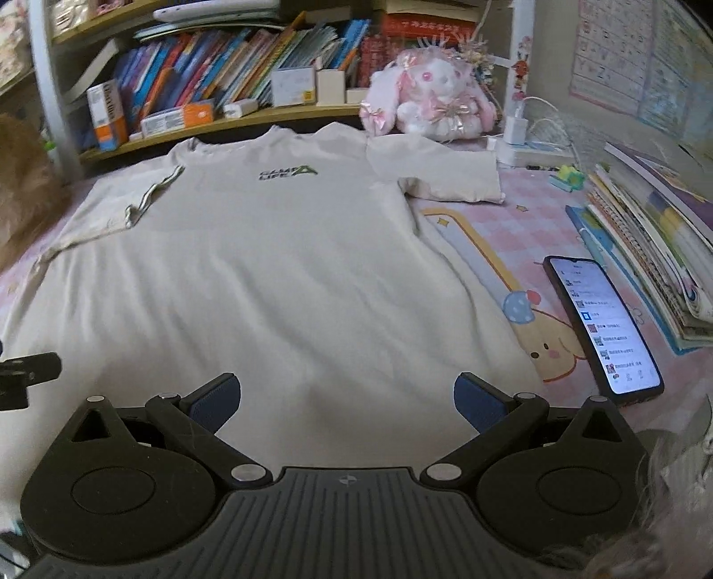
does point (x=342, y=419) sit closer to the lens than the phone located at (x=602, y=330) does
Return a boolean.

true

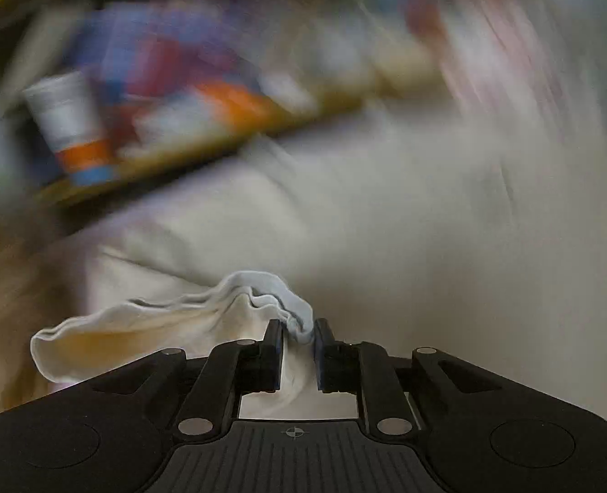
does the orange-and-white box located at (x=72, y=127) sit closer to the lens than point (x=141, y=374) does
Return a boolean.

false

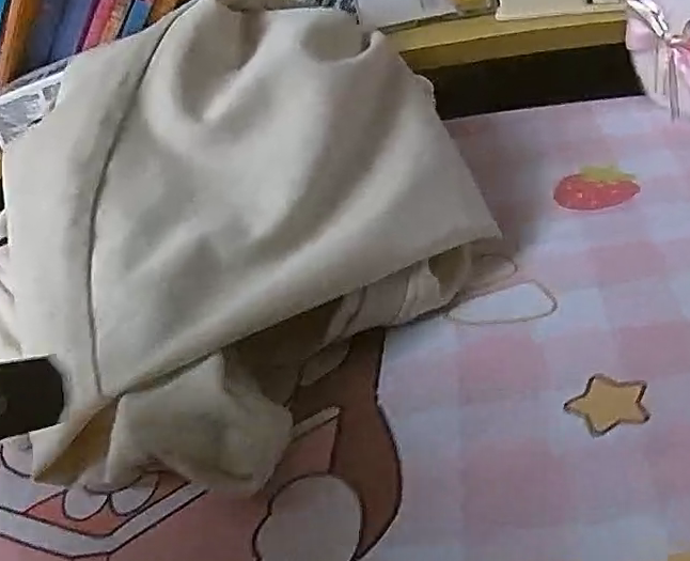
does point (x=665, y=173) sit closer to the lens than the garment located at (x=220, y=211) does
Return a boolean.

false

